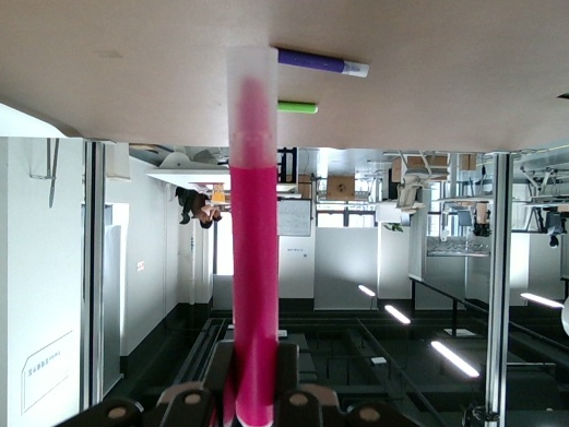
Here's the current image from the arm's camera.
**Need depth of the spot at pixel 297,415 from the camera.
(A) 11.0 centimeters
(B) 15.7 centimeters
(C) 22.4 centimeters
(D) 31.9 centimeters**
A

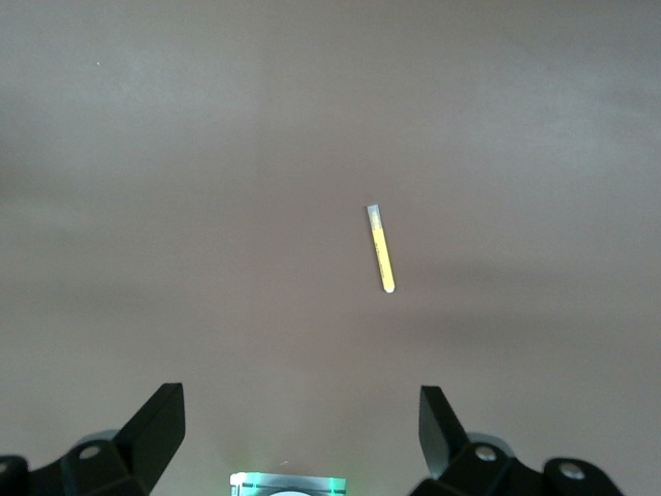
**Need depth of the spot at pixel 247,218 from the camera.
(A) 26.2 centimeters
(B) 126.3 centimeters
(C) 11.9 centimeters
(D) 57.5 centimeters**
D

